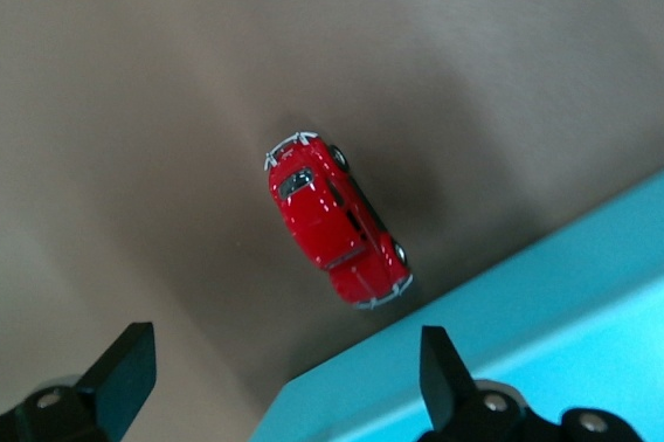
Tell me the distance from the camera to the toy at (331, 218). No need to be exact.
0.25 metres

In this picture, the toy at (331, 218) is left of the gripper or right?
right

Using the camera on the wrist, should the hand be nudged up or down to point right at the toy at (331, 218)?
up

